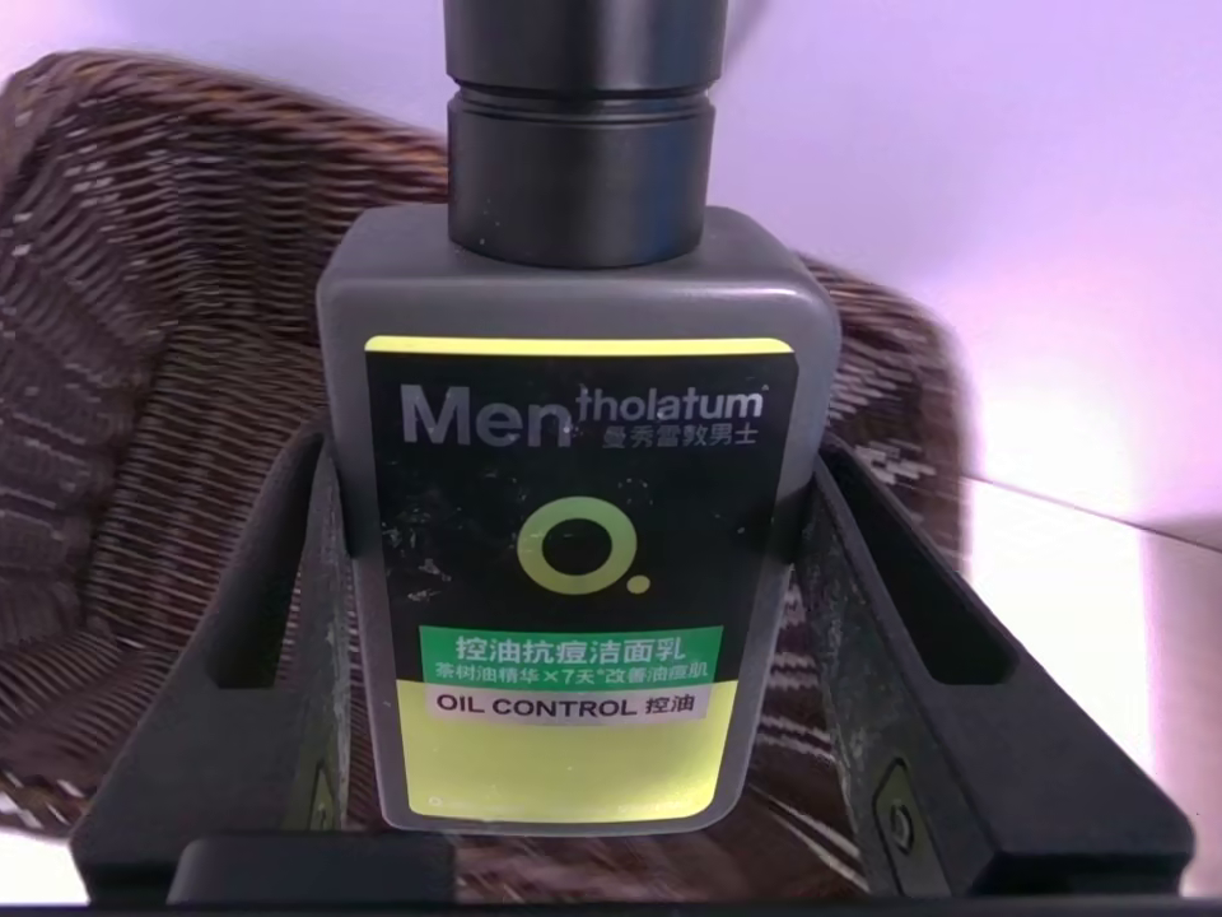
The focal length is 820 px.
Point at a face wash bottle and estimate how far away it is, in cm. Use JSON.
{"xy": [579, 511], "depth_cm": 11.5}
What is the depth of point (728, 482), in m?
0.114
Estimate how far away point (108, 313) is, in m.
0.271
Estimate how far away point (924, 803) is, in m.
0.081
